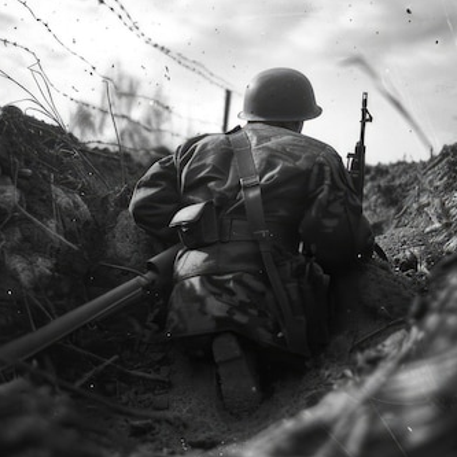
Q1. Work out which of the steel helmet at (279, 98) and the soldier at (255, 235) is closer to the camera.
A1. Should be the soldier.

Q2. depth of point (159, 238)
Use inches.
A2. Depth: 113.6 in.

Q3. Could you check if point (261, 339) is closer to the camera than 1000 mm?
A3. No.

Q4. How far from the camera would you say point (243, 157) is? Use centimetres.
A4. Point (243, 157) sits about 281.4 cm away.

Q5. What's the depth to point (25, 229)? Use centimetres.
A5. 252.5 cm or so.

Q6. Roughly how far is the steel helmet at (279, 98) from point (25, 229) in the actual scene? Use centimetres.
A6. It comes to 116.9 cm.

